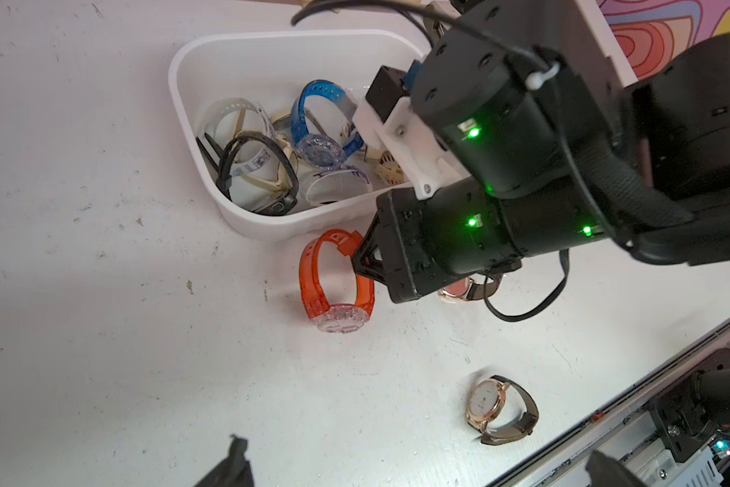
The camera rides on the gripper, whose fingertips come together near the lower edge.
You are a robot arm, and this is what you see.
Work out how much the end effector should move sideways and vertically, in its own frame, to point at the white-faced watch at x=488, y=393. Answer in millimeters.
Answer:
right by 67, then down by 170
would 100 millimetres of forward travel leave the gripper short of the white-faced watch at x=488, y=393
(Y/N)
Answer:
Y
